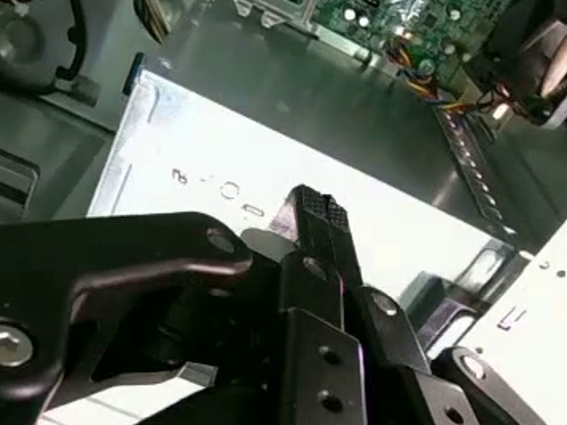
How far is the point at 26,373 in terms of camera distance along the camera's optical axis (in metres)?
0.068

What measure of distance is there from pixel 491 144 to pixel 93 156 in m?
0.201

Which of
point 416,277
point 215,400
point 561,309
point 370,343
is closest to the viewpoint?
point 215,400

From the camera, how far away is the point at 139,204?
216mm

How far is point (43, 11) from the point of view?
335 mm

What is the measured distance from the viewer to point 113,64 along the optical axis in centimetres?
34.7

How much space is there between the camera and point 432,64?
33.0cm

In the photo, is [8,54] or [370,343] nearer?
[370,343]

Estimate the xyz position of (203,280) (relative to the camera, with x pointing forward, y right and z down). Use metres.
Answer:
(0.109, -0.014, 0.012)

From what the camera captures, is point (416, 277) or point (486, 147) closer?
point (416, 277)

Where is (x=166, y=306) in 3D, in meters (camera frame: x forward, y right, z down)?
(0.105, -0.020, 0.016)

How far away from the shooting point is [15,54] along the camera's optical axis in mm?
343

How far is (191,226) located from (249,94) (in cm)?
11.1

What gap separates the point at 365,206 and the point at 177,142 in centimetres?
6.6

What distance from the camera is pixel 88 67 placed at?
1.142 ft

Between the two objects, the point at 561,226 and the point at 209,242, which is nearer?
the point at 209,242

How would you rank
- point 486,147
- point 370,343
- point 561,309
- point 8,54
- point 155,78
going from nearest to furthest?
point 370,343
point 155,78
point 486,147
point 8,54
point 561,309

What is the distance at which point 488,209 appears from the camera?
9.42 inches

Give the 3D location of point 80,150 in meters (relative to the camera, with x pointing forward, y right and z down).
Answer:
(0.332, -0.107, -0.032)

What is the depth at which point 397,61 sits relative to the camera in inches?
12.97

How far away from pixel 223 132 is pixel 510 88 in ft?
0.356

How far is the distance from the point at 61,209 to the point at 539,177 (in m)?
0.203

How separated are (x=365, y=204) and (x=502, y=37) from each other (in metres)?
0.105
